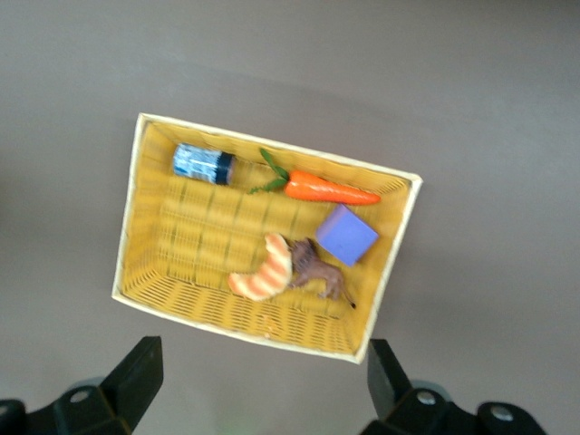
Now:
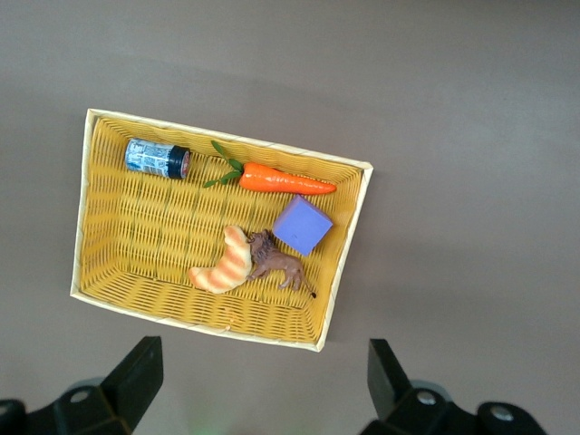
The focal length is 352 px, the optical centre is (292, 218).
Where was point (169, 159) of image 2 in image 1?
[217, 166]
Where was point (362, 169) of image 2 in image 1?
[410, 181]
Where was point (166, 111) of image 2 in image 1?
[212, 117]
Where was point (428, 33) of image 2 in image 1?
[479, 45]
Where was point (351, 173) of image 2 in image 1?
[398, 184]
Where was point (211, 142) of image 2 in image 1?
[259, 150]
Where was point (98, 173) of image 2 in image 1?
[145, 177]
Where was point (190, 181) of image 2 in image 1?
[234, 187]
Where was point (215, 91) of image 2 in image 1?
[262, 99]
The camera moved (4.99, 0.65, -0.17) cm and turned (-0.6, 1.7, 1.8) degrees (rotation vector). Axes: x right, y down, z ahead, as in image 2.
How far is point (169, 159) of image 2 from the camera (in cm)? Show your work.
In image 1: (217, 166)
Lens distortion: small
With the camera's turn undone = (217, 166) rotated by (0.6, -1.7, -1.8) degrees = (204, 164)
Shift in x = 204 - 169 = 35 px
Pixels from centre = 204 - 292 = -88 px
Depth = (focal length * move right - pixels from centre * move ahead) / shift = (352 * 4.99 - (-88) * (-0.17)) / 35 = (1756.48 - 14.96) / 35 = 1741.52 / 35 = 49.8 cm
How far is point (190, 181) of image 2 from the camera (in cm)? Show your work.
In image 1: (234, 187)
Lens distortion: small
With the camera's turn undone = (234, 187) rotated by (0.6, -1.7, -1.8) degrees = (222, 185)
Shift in x = 222 - 190 = 32 px
Pixels from centre = 222 - 292 = -70 px
Depth = (focal length * move right - pixels from centre * move ahead) / shift = (352 * 4.99 - (-70) * (-0.17)) / 32 = (1756.48 - 11.9) / 32 = 1744.58 / 32 = 54.5 cm
